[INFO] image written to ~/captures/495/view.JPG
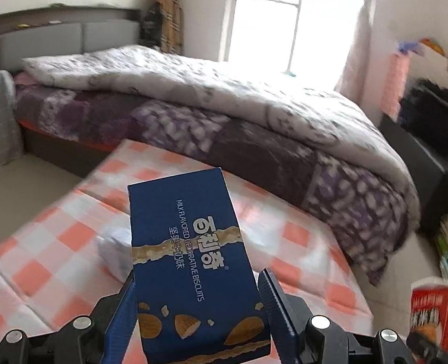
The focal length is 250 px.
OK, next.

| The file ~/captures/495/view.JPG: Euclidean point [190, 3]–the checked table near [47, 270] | 290cm |
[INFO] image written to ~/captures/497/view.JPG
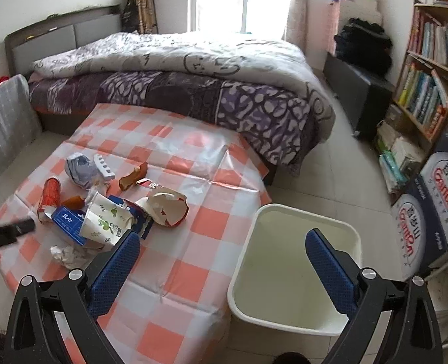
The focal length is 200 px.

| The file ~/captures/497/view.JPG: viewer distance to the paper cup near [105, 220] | 27cm |
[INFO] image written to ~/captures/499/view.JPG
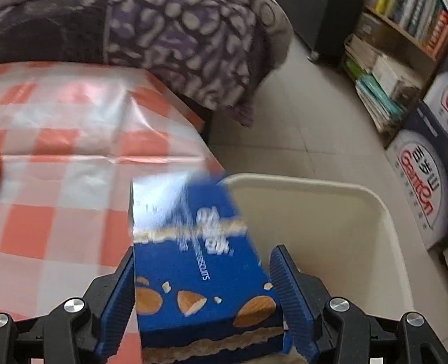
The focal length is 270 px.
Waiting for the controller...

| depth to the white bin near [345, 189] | 30cm |
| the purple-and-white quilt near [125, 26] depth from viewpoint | 39cm |
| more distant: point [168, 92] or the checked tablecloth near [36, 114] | point [168, 92] |
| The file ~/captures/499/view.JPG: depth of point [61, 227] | 22cm |
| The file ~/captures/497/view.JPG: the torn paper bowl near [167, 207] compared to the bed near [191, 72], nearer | the torn paper bowl |
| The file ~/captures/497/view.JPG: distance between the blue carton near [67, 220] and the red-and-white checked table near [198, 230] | 24cm |
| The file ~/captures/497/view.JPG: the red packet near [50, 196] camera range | 31cm |
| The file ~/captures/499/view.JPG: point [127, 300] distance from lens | 9cm |
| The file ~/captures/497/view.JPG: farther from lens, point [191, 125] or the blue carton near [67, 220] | point [191, 125] |
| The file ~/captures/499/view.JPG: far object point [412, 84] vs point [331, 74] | point [331, 74] |
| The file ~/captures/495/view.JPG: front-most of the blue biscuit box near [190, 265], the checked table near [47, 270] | the blue biscuit box |
